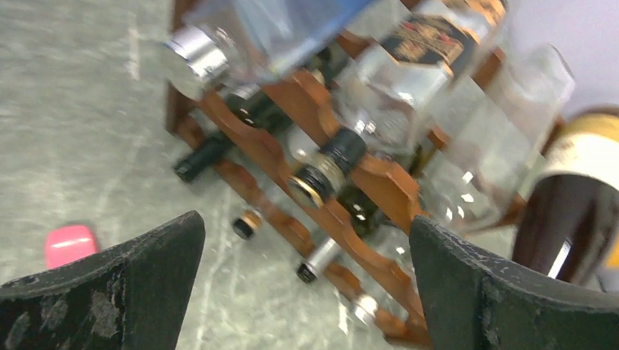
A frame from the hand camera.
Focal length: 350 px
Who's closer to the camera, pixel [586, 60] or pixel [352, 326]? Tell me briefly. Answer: Pixel [352, 326] is the nearer one.
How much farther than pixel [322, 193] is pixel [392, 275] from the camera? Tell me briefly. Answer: 13.1 cm farther.
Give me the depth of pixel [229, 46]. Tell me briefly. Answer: 19.8 cm.
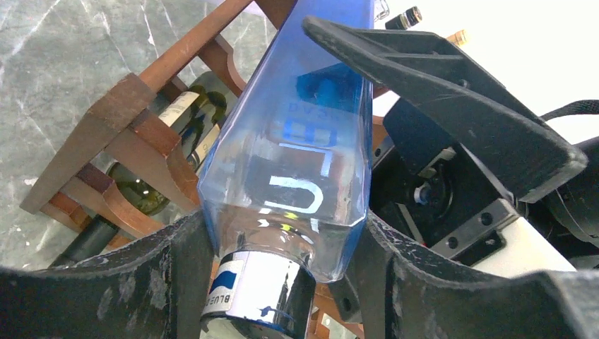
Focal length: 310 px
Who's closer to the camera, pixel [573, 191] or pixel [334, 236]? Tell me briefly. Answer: Pixel [334, 236] is the nearer one.
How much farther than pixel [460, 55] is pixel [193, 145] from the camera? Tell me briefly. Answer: 22.1 cm farther.
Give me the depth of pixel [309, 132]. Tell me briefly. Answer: 11.9 cm.
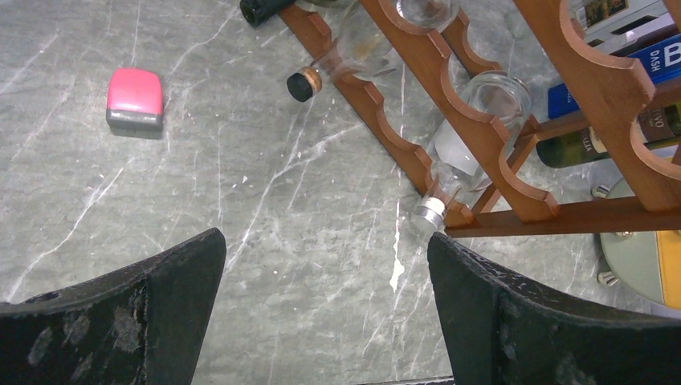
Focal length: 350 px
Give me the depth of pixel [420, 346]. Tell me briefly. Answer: 42.6 cm.
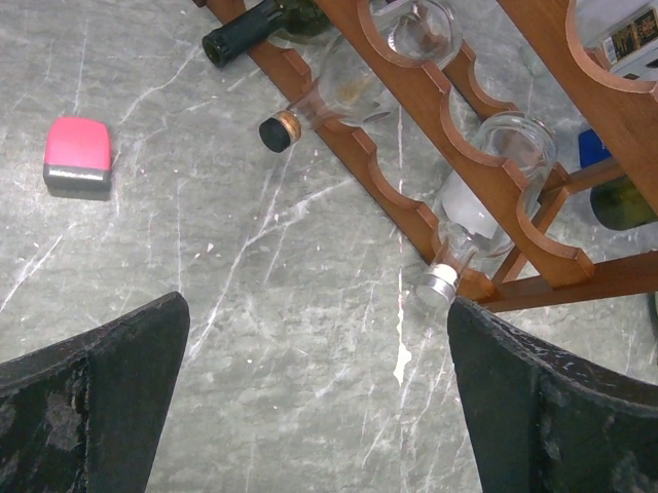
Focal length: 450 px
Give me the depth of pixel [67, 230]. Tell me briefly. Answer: 33.8 cm.
